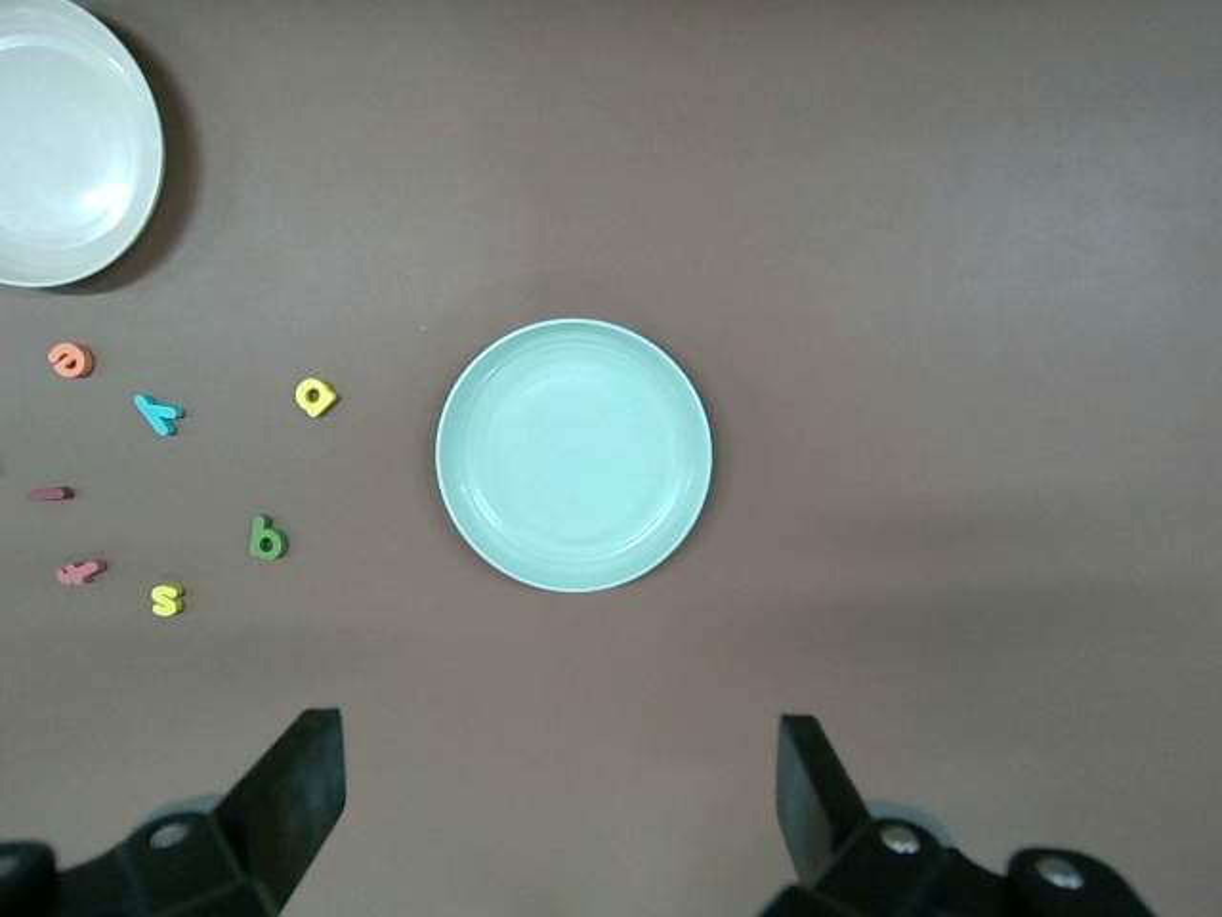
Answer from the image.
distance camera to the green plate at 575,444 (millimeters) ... 552
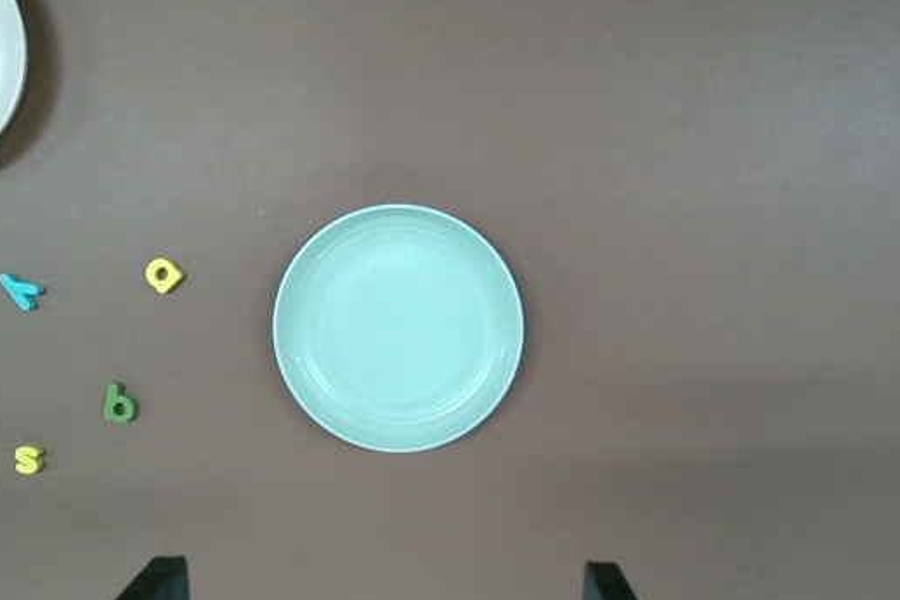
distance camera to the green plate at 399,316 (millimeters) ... 552
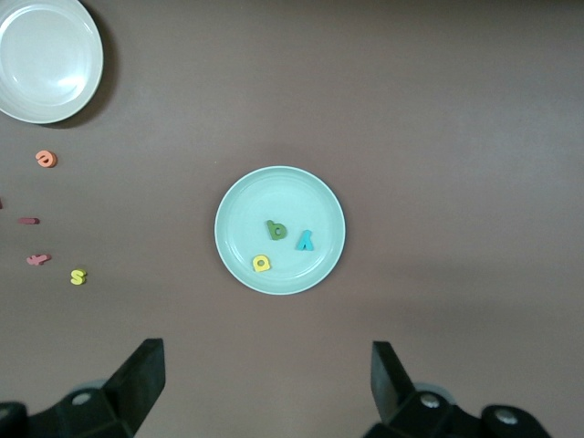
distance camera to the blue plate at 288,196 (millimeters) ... 550
